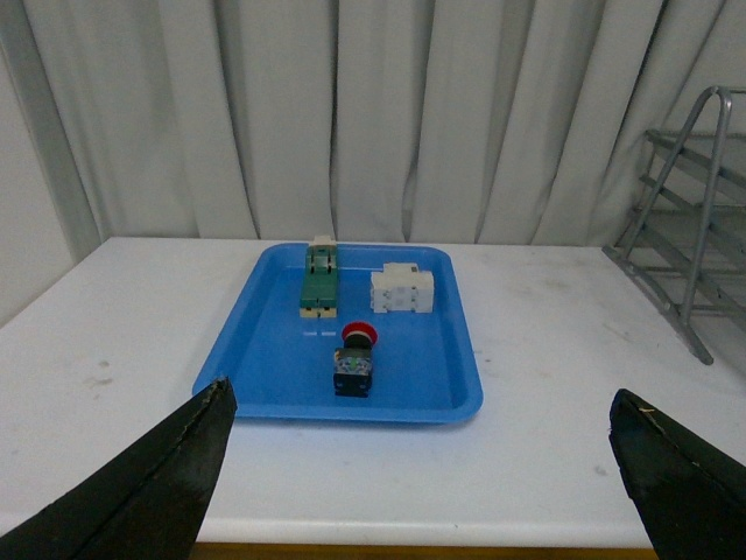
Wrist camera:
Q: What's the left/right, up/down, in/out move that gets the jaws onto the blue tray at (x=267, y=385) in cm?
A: 11.6 cm left, 25.5 cm down and 28.4 cm forward
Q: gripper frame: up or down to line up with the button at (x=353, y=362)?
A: down
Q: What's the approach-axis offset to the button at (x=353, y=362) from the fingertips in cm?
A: 28.5 cm
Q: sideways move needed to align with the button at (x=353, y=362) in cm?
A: 2.7 cm left
